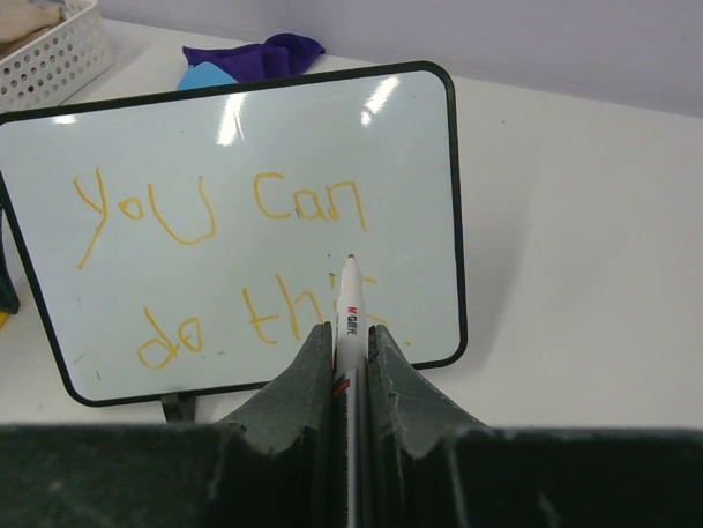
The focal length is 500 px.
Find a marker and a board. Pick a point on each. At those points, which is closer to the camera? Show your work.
Marker: pixel (351, 502), depth ≈ 8.5 cm
Board: pixel (195, 200), depth ≈ 32.7 cm
Comparison: 8.5 < 32.7
Answer: marker
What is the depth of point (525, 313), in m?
0.429
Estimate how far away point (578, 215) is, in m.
0.497
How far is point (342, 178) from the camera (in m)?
0.325
